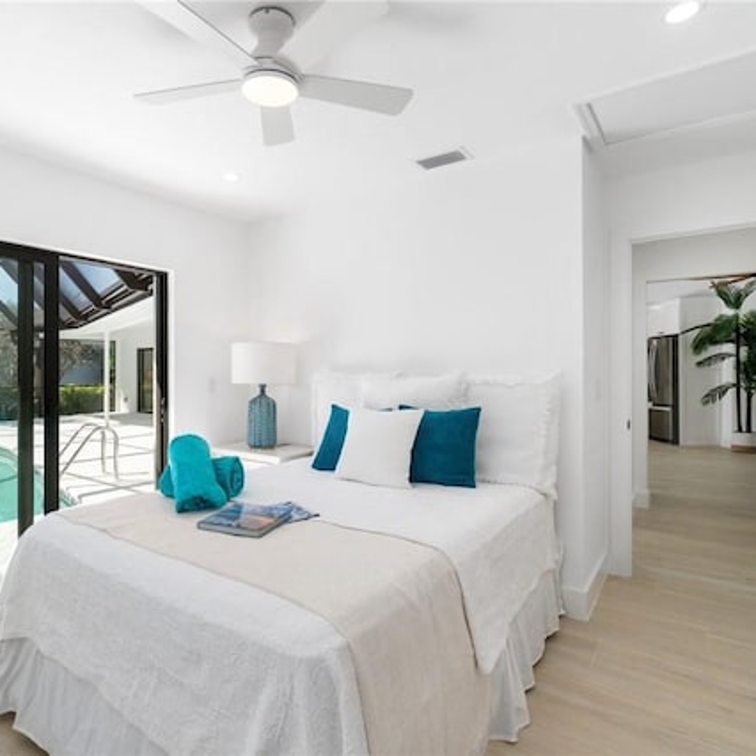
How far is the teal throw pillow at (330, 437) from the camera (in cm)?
280.5
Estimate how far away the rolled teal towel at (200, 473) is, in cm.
207.4
